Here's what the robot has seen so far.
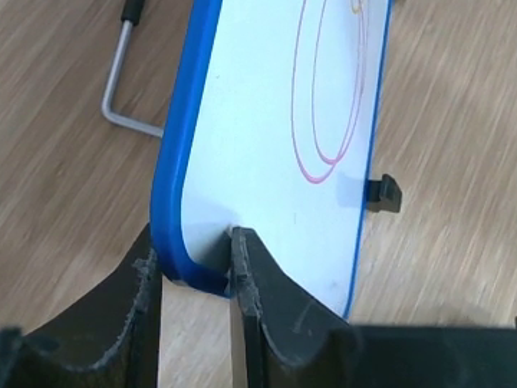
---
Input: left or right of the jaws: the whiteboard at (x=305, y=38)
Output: right
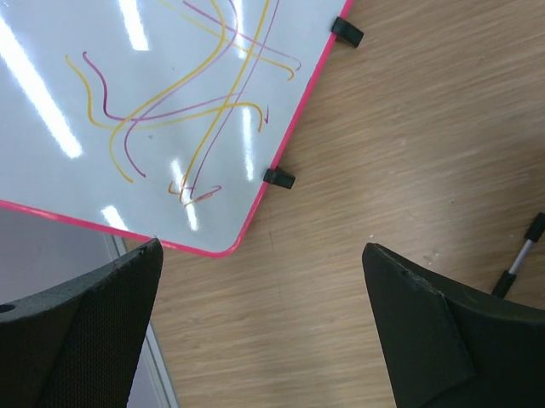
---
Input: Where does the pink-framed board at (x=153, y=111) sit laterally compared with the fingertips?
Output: 90 millimeters to the left
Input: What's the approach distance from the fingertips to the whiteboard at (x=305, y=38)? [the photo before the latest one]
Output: approximately 75 millimeters
